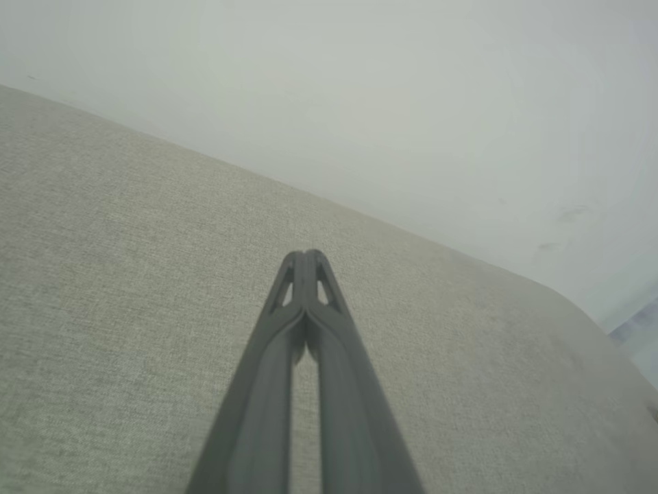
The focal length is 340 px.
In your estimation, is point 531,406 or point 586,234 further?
point 586,234

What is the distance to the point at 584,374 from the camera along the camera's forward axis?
0.41 m

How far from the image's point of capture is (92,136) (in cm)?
34.1

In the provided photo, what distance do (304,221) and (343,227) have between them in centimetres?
5.6

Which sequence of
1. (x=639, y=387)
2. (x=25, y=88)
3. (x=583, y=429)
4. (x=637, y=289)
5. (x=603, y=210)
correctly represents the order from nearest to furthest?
(x=583, y=429) → (x=639, y=387) → (x=25, y=88) → (x=603, y=210) → (x=637, y=289)

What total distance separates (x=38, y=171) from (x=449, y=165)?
65.9 centimetres

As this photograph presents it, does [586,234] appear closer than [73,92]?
No

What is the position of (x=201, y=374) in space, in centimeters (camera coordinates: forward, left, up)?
(19.8, 7.5, -7.5)

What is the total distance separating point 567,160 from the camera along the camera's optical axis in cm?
71.5

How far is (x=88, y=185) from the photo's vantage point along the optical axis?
27.2cm

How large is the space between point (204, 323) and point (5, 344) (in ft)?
0.33

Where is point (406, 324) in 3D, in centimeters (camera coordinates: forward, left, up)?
(31.9, -7.3, -7.2)

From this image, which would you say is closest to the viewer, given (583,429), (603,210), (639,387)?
(583,429)

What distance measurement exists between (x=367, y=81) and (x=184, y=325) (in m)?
0.52

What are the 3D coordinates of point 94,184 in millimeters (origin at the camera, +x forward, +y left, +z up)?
(277, 200, 53)

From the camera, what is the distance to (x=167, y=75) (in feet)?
1.77

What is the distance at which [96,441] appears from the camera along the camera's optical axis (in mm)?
153

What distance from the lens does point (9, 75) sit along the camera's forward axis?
1.675ft

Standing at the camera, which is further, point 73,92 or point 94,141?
point 73,92

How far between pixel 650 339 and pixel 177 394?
1.38m

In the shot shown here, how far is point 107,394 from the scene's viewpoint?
0.552 feet

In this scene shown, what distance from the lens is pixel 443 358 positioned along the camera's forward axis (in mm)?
306

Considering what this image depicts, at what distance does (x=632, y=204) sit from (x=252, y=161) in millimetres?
904
